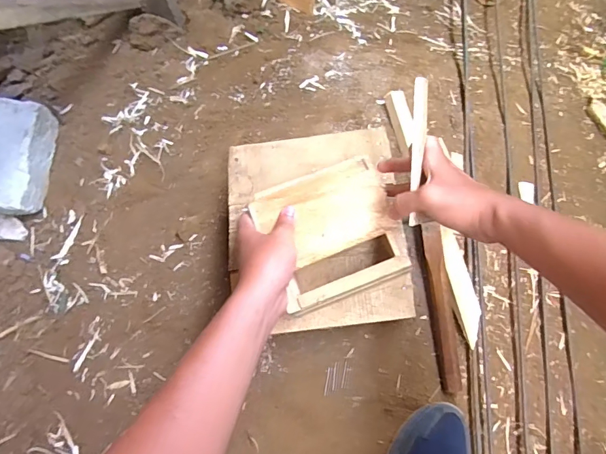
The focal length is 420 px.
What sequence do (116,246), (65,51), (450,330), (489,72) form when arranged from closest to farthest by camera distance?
1. (450,330)
2. (116,246)
3. (489,72)
4. (65,51)

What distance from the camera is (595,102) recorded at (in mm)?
834

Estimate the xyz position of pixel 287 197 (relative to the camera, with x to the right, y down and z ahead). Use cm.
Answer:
(-1.6, -3.5, 50.0)

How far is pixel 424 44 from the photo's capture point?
2.796 ft

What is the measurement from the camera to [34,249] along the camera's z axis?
78.6cm

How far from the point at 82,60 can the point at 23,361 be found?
59.3cm

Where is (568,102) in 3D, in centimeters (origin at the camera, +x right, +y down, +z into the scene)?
(57.4, -27.0, 83.7)

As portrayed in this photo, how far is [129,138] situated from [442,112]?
580 millimetres

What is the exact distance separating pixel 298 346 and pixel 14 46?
864 mm

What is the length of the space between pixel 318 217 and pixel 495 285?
0.379 meters

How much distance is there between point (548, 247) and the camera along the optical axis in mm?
310

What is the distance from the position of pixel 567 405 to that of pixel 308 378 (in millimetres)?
402

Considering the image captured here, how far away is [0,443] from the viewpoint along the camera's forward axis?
26.11 inches

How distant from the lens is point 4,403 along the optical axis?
69.6 cm

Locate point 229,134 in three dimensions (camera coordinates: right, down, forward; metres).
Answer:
(-0.127, -0.165, 0.764)

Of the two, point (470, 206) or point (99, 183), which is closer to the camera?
point (470, 206)

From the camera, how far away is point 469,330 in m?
0.627

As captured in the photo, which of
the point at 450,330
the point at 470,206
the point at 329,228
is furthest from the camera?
the point at 450,330

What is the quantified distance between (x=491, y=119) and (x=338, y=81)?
1.014 feet

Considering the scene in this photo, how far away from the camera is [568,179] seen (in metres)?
0.749

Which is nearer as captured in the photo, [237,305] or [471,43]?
[237,305]

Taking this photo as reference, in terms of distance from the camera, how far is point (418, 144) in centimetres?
41.1

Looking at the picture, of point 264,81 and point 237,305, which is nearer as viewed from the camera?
point 237,305
